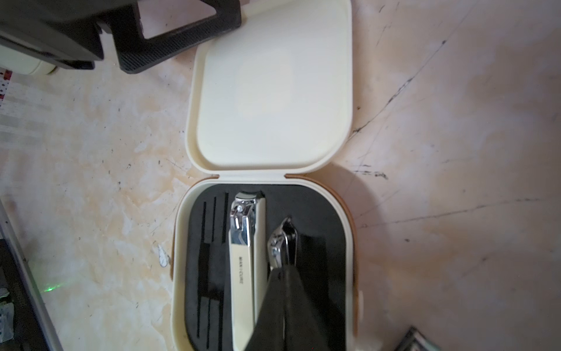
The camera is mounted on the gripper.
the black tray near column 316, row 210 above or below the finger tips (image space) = above
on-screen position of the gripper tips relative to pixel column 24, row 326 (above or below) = above
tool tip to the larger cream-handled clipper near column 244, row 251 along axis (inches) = 0.4
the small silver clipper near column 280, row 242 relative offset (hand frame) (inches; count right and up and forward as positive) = 0.0, 0.6, 0.4
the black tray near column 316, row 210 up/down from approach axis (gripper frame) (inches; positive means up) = 1.1
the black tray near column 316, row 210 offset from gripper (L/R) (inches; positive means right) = 0.7
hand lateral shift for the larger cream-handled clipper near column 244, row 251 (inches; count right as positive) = -0.7
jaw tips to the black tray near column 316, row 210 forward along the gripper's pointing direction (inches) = 0.7
